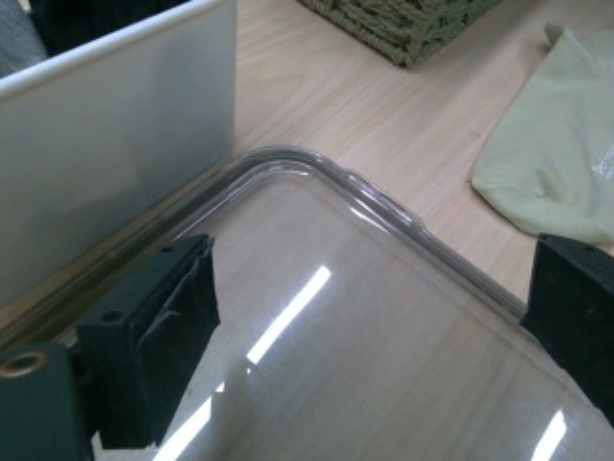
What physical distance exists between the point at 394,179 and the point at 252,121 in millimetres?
71

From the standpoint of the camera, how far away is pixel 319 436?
0.131 meters

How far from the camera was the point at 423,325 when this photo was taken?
15.2 cm

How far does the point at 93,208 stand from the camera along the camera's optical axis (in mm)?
137

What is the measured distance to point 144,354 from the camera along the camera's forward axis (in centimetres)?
6.6

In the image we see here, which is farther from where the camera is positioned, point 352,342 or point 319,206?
point 319,206

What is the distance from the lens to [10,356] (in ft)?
0.210

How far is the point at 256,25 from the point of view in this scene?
233 mm

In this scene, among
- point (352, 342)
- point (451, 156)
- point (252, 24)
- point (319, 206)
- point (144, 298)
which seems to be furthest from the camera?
point (252, 24)

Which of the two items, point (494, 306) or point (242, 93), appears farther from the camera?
point (242, 93)

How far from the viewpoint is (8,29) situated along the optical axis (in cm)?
11.2

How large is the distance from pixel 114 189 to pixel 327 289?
0.080 metres

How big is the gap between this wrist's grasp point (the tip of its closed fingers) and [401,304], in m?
0.051

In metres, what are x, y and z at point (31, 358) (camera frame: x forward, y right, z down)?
(0.063, -0.040, 0.019)

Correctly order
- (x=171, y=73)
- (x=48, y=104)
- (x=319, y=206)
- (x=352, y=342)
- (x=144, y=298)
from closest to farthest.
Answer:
1. (x=144, y=298)
2. (x=48, y=104)
3. (x=171, y=73)
4. (x=352, y=342)
5. (x=319, y=206)

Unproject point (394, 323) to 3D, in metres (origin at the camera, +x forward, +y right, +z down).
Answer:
(0.151, 0.032, 0.034)

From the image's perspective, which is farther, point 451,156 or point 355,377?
point 451,156

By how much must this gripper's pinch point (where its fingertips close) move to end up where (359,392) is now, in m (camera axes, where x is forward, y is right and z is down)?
(0.025, 0.001, 0.047)

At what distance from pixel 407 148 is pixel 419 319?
0.281ft

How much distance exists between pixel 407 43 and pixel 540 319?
0.172 m

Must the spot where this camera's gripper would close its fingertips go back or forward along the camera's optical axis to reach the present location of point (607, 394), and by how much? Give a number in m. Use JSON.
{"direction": "back", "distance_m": 0.041}

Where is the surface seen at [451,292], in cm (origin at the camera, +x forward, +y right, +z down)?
(15.9, 5.7, 2.4)

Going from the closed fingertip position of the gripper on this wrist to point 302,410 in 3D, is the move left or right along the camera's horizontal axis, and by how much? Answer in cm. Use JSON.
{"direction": "left", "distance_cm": 1.8}

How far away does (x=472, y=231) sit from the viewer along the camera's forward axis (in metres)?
0.177

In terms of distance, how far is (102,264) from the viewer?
0.150m

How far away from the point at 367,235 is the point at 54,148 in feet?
0.358

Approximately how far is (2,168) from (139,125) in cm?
3.7
